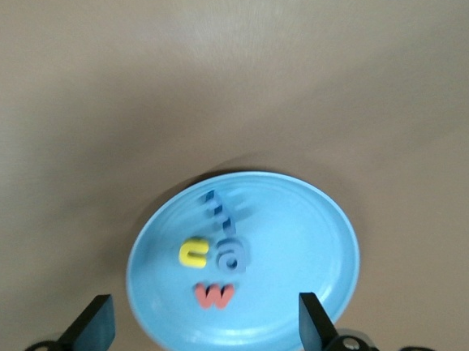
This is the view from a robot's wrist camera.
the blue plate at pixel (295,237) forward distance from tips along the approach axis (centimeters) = 11.5
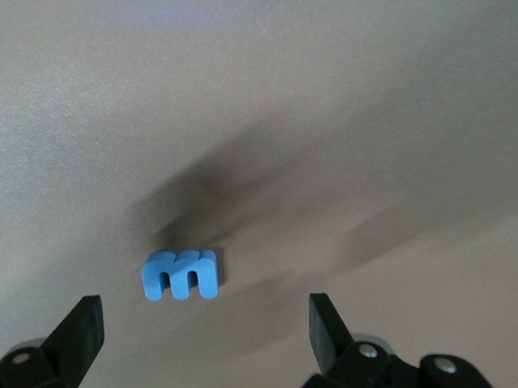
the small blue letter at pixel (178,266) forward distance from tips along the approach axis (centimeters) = 0.5
